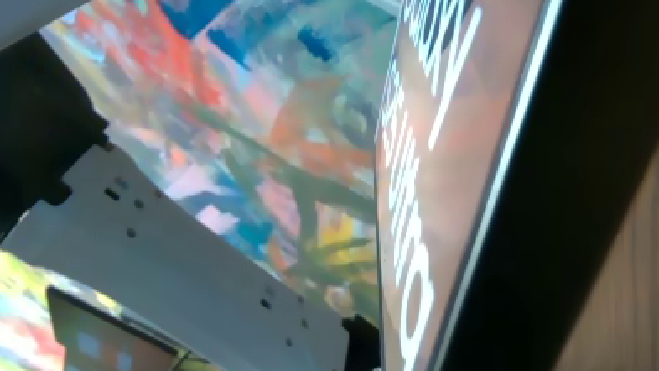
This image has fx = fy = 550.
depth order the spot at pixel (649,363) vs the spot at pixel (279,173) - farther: spot at pixel (279,173)
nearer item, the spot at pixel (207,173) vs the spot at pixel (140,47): spot at pixel (140,47)
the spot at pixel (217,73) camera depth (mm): 1012
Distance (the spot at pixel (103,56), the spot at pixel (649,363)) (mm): 1042
